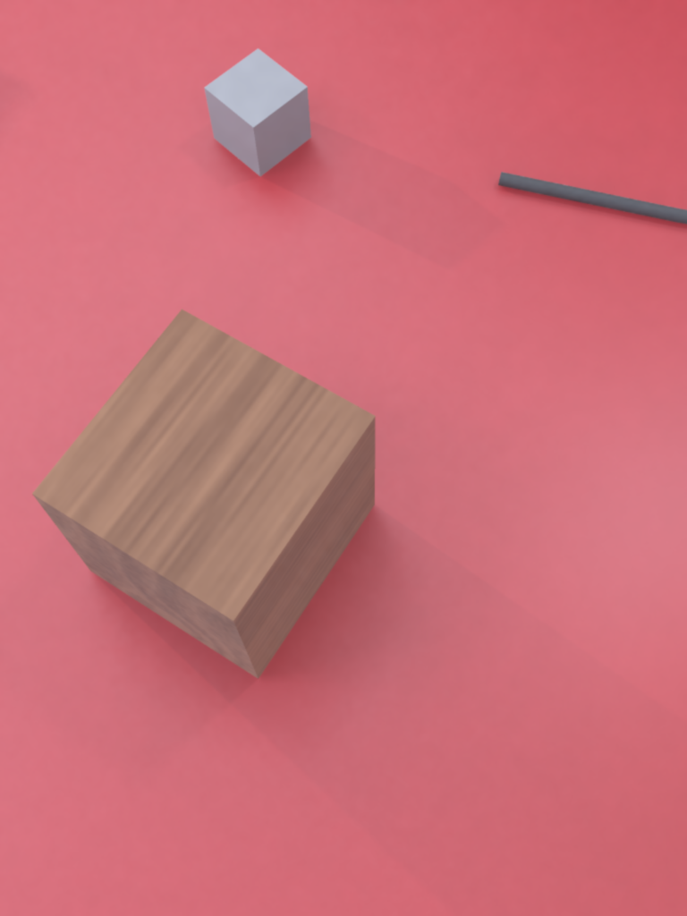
How far away from the viewer does the block located at 216,489 sit? In metres, please. Reply in plain English.
Answer: The depth is 0.247 meters.
What's farther from the viewpoint: point 222,439 or the cube located at 258,112? Reply in plain English.
Answer: I think the cube located at 258,112.
Say the depth of point 234,519. In metres, please. Reply in plain English.
Answer: Maybe 0.244 meters.
How far into the scene is point 571,193, counting from the camera? In metres, please. Reply in plain English.
Answer: I'd say 0.345 meters.
How far is point 509,368 from where the picture was taken? In metres, please. Reply in plain English.
Answer: Its depth is about 0.323 meters.
Find the depth of point 348,330. In metres, please. Reply in plain English.
Answer: Its depth is about 0.330 meters.
Is the camera more than 0.4 meters away from point 83,695? (yes/no)
Answer: No.
How long would a straight line from the cube located at 258,112 to point 571,193 be? In metres, please. Reply in plain English.
Answer: roughly 0.104 meters
